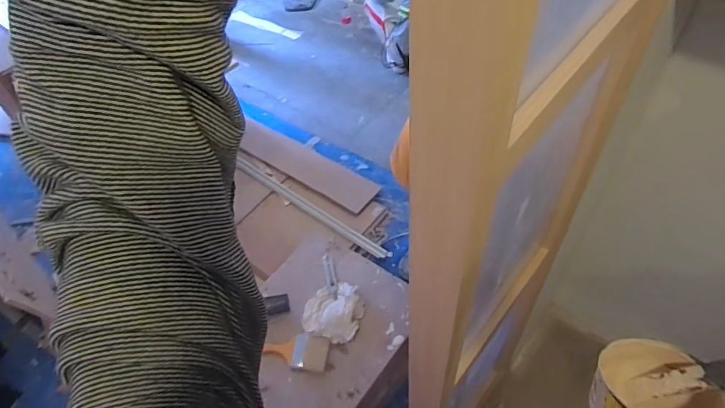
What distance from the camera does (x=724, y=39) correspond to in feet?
4.96

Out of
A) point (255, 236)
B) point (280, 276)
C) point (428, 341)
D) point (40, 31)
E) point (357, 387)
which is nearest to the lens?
point (40, 31)

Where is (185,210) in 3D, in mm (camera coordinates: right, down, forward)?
(-79, 3, 212)

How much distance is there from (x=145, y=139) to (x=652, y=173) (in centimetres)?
202.9

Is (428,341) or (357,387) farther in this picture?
(357,387)

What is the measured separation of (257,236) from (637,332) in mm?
1731

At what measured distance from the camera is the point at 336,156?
281.7 centimetres

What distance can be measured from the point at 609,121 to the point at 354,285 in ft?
2.81

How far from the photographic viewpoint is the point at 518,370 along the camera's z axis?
2049 mm

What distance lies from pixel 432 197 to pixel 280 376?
1041 mm

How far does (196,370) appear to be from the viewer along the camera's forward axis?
8.69 inches

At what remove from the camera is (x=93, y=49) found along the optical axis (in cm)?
17.9

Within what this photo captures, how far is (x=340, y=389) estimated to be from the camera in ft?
4.25

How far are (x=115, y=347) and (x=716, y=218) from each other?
79.50 inches

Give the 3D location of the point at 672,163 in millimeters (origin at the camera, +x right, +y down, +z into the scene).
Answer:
(1156, -152, 1775)

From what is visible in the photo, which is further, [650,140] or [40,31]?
[650,140]

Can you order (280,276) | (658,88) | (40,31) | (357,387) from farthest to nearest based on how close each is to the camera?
(658,88), (280,276), (357,387), (40,31)

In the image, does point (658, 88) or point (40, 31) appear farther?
point (658, 88)

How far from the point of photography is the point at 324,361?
4.395 feet

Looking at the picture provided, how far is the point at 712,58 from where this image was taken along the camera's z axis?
61.94 inches

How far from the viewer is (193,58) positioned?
19.2cm

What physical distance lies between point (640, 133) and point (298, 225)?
155.9 cm

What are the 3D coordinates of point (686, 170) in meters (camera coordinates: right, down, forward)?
(1.188, -0.123, 1.747)
